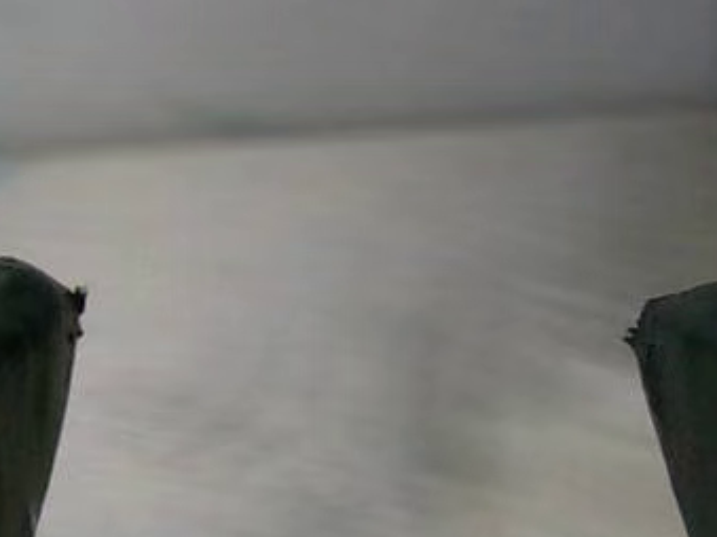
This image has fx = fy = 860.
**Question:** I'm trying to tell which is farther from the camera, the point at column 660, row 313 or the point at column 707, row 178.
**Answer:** point at column 707, row 178

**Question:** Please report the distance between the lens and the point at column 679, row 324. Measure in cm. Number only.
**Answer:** 9.5

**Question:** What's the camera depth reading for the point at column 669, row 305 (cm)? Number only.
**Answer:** 10.0

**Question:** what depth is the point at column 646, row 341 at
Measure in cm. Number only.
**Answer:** 10.4

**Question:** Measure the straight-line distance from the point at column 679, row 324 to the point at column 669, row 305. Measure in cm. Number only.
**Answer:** 0.5

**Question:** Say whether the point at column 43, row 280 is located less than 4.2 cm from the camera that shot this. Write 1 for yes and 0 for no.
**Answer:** 0

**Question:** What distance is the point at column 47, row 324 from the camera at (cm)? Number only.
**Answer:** 8.8

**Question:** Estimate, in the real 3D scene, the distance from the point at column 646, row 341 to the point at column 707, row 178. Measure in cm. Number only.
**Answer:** 99.4

